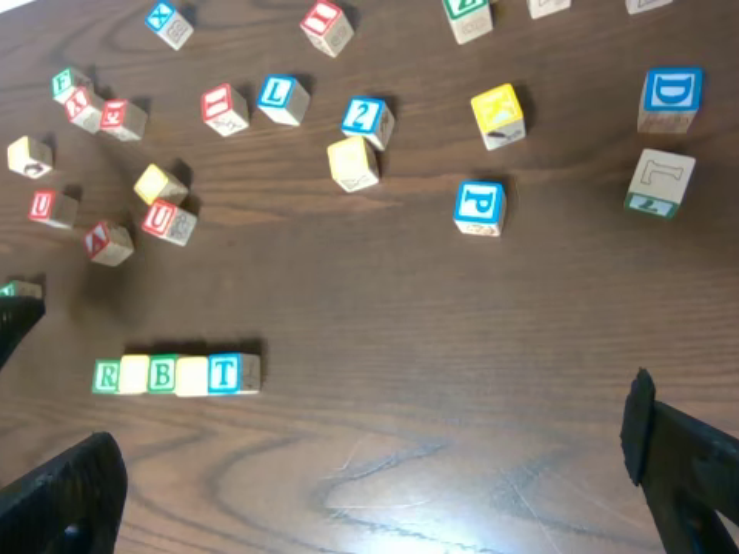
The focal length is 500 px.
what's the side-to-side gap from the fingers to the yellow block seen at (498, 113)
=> 3.7 inches right
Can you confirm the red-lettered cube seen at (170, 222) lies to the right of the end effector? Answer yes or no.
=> no
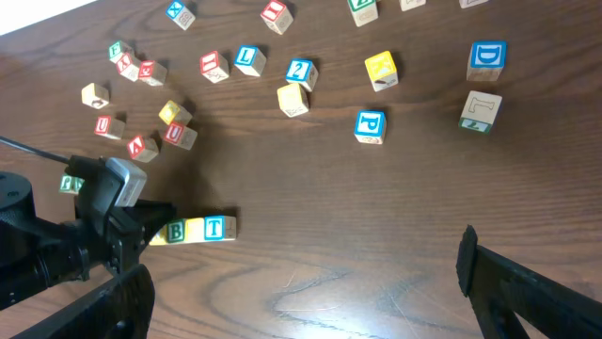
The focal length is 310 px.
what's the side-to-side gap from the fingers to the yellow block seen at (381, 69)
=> 3.7 inches right
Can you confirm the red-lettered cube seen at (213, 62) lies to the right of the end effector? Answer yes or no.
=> no
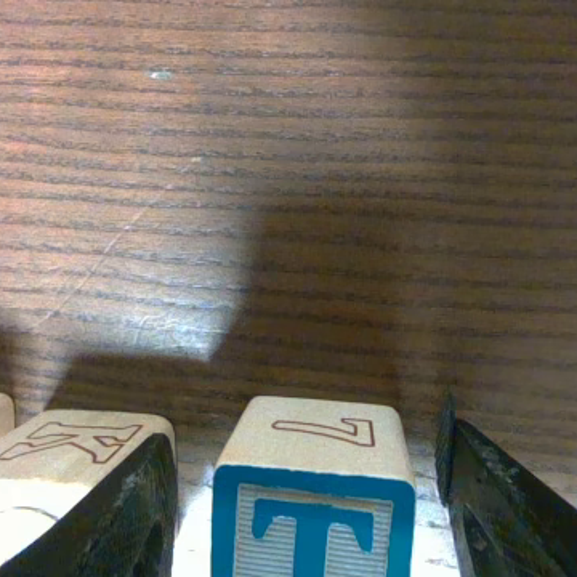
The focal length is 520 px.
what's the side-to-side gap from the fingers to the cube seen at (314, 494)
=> 0.1 inches right
